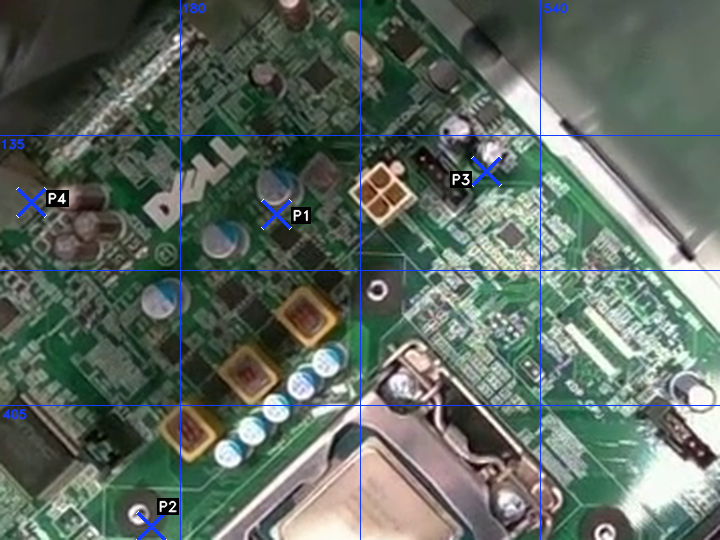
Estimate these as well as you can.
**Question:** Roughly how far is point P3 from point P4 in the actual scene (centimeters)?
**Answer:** 10

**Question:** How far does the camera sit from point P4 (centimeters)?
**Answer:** 18

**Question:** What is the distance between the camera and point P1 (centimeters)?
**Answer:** 18

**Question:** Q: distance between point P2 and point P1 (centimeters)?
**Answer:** 8

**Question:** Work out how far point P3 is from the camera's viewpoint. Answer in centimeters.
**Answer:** 18

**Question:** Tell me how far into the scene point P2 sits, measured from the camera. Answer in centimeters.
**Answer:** 19

